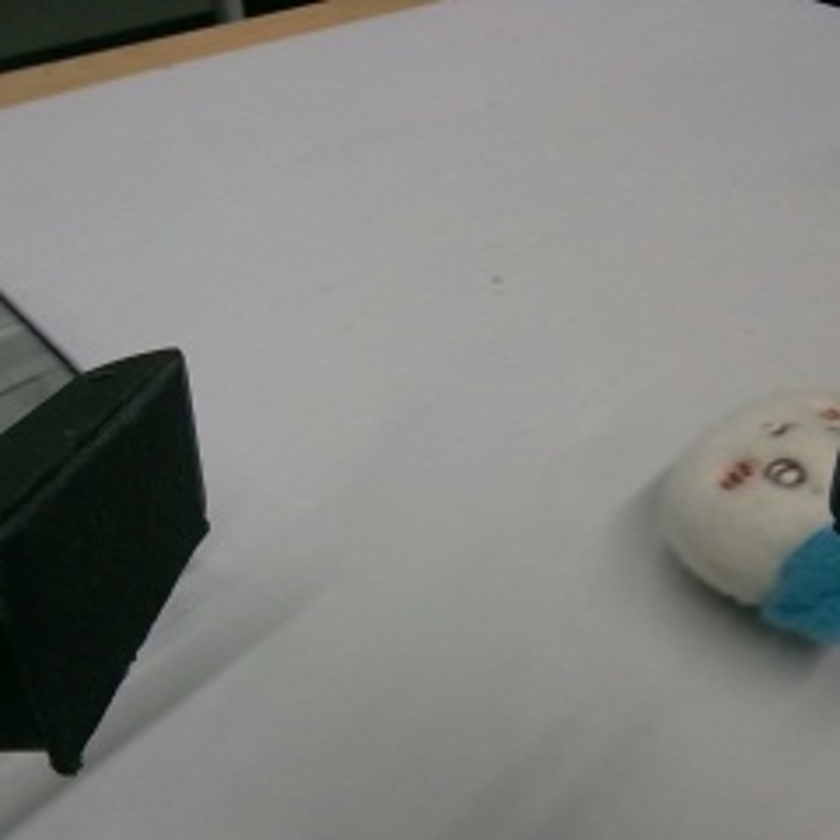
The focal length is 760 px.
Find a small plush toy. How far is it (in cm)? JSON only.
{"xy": [747, 509], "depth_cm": 16.2}
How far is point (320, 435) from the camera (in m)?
0.213
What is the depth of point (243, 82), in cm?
39.3
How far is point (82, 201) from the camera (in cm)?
30.1
